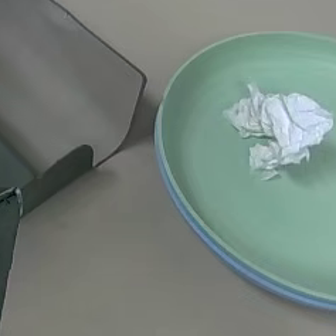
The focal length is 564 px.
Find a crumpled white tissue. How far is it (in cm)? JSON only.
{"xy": [278, 124], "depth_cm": 31.3}
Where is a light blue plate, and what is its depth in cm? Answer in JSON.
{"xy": [222, 256], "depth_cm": 27.3}
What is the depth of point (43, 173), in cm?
27.5
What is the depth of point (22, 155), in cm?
29.0
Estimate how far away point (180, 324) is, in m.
0.27
